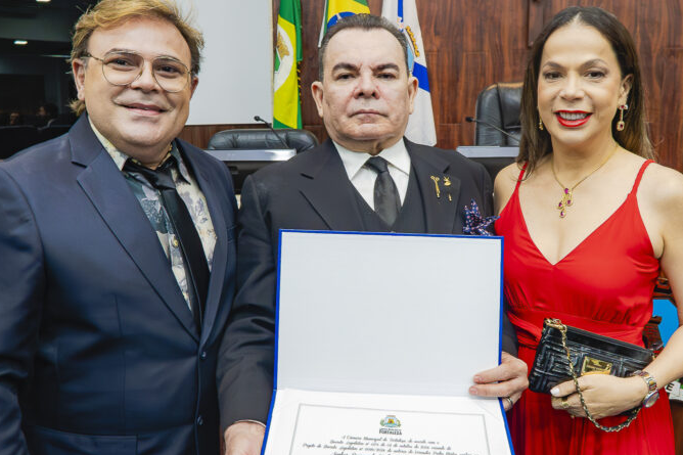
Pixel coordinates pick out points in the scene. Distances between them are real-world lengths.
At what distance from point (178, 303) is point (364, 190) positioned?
451mm

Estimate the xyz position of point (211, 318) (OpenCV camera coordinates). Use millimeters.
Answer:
(-245, 172, 1122)

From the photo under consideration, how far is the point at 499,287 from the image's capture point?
106cm

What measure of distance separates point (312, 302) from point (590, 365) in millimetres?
576

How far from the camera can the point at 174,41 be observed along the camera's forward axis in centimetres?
117

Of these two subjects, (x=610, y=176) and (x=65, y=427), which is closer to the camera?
(x=65, y=427)

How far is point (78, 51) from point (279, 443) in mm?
843

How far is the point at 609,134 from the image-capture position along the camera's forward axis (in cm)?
138

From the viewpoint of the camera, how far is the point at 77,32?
1199 millimetres

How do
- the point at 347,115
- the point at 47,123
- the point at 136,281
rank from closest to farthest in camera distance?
the point at 136,281
the point at 347,115
the point at 47,123

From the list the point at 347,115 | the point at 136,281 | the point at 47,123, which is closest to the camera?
the point at 136,281

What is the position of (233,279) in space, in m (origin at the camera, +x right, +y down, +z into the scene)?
(-0.22, 0.11, 1.20)

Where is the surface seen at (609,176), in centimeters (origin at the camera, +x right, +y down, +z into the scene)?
(61, -12, 134)

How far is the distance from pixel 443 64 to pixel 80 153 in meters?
4.38

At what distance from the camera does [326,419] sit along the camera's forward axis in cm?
101

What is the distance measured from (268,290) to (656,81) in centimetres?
490

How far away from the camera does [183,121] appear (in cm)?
118

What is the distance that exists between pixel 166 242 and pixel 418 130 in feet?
11.9

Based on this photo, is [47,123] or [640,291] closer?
[640,291]

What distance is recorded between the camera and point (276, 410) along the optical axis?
3.35 feet

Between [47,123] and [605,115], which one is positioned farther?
[47,123]

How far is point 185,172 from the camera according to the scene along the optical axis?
1.25 meters

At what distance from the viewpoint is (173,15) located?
1.19 metres
